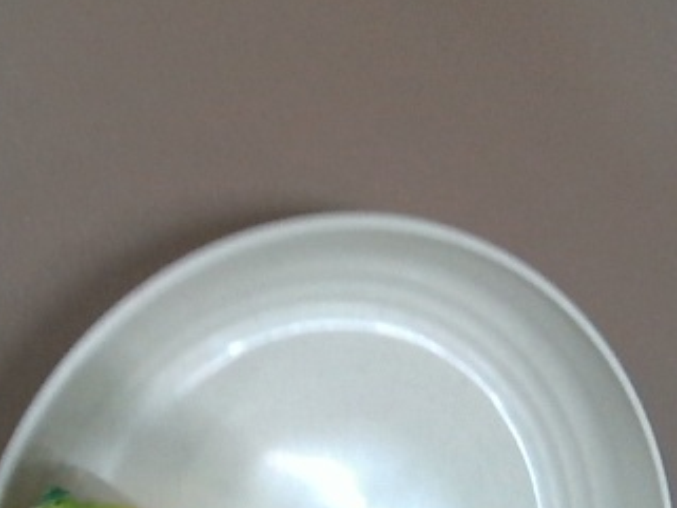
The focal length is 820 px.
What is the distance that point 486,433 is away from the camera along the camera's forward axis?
24.6cm

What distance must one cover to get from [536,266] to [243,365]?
0.11m

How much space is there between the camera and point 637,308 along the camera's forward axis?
28.2 centimetres

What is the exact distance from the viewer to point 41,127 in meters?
0.21

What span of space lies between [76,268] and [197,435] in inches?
2.12

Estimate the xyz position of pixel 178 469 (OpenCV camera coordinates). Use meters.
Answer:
(-0.041, 0.055, 0.207)

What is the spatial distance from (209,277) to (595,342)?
0.12 meters

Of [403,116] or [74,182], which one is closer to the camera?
[74,182]

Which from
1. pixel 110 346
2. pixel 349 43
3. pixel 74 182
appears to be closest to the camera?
pixel 110 346

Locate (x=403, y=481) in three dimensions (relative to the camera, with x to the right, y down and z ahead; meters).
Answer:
(0.019, 0.066, 0.235)

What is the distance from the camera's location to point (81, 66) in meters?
0.22

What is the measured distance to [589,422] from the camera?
0.822ft

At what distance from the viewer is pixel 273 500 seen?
0.22 metres

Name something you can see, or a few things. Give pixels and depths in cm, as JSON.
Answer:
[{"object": "plate", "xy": [370, 363], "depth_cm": 23.3}]

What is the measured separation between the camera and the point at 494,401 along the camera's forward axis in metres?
0.25

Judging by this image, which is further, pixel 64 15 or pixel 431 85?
pixel 431 85

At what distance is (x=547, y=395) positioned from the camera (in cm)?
24.9

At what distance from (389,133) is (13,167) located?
10.9 cm
